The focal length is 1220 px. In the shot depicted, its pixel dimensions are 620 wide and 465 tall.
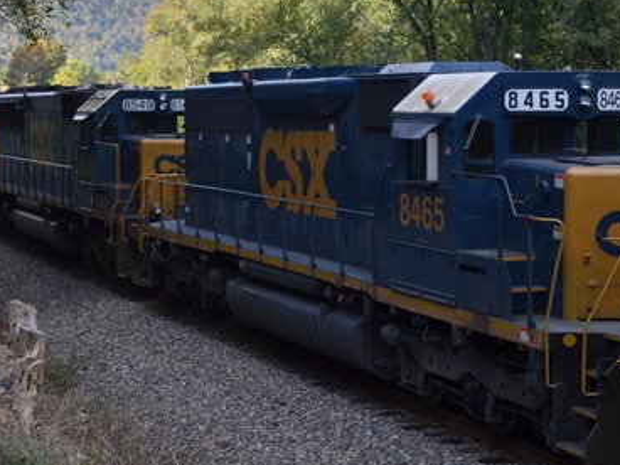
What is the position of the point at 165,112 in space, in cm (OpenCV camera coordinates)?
(-276, -231, 2315)

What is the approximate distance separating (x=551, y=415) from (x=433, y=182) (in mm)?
2626

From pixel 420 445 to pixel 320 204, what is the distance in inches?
165

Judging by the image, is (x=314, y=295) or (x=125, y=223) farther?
(x=125, y=223)

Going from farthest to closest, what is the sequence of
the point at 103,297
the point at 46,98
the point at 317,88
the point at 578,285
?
the point at 46,98 → the point at 103,297 → the point at 317,88 → the point at 578,285

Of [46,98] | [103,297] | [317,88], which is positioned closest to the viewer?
[317,88]

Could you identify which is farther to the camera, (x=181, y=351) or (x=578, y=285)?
(x=181, y=351)

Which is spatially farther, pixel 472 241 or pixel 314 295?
pixel 314 295

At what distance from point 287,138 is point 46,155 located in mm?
11416

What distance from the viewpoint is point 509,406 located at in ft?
39.0

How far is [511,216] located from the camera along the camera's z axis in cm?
1175

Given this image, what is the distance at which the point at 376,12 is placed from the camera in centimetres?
5000

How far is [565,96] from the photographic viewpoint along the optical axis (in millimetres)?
12018

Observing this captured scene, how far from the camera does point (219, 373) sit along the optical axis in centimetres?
1516

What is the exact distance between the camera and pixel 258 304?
16260mm

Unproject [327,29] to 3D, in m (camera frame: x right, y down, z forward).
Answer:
(0.60, -6.87, 41.15)

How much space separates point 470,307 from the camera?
11.6m

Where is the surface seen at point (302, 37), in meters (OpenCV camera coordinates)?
(-0.27, -6.99, 43.62)

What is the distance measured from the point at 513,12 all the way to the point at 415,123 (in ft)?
81.7

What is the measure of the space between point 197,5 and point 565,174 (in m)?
50.0

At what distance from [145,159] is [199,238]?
376 cm

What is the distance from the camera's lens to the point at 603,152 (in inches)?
486

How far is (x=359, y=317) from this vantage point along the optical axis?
13989 mm
